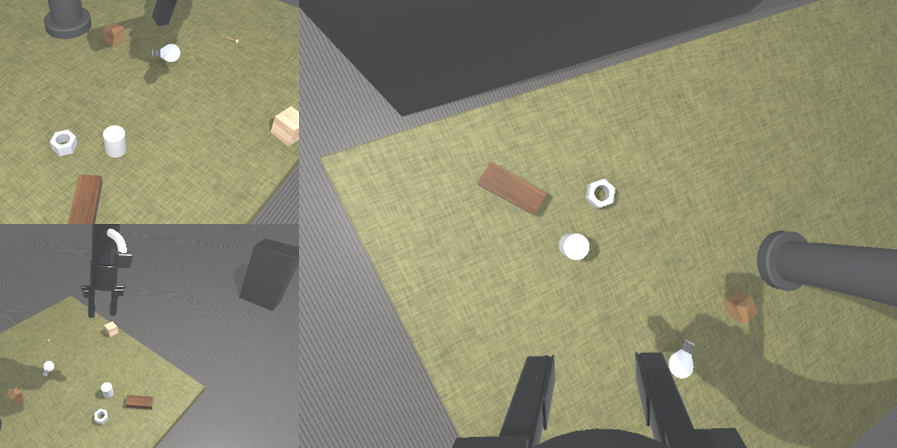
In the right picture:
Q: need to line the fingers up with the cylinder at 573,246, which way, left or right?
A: left
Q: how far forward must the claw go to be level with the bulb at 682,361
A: 24.5 cm
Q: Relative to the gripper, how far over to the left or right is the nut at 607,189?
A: right 1.9 cm
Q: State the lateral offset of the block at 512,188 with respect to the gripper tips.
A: left 9.2 cm
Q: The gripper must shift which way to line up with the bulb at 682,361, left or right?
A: right
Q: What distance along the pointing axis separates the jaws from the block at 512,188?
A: 22.8 cm
